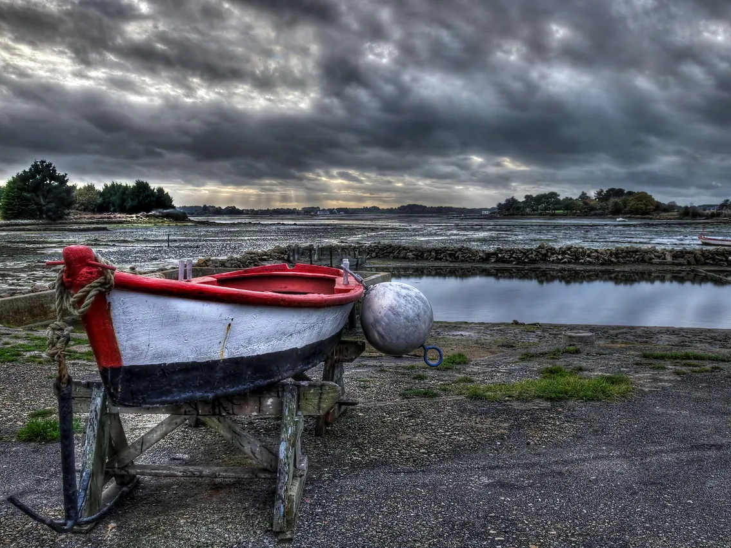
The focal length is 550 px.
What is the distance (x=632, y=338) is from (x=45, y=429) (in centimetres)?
1200

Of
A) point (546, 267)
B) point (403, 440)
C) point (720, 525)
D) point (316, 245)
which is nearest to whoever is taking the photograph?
point (720, 525)

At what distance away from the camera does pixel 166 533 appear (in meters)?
3.82

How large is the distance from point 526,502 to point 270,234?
2832 inches

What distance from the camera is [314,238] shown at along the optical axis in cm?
6383

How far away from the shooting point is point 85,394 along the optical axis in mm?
4215

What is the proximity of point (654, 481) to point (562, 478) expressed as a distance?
760mm

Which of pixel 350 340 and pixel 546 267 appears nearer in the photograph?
pixel 350 340

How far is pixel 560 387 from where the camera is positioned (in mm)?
7320

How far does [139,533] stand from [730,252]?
126 feet

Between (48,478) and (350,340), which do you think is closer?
(48,478)

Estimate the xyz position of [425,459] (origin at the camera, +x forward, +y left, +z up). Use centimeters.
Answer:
(508, -55, -171)

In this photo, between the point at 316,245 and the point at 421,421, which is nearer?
the point at 421,421

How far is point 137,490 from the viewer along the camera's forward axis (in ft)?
14.8

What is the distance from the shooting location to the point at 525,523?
12.9ft

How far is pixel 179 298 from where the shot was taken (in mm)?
3574

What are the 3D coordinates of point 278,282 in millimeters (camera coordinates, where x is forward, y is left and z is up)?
(7265, 1134, -115)

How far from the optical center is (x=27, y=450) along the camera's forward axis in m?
5.31

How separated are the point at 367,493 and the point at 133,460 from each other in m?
1.91

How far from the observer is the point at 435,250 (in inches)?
1479

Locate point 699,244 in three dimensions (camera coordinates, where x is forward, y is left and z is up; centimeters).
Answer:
(4741, -2889, 259)

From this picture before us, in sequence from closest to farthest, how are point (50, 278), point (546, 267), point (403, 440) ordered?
1. point (403, 440)
2. point (50, 278)
3. point (546, 267)

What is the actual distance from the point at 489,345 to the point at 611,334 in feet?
11.8
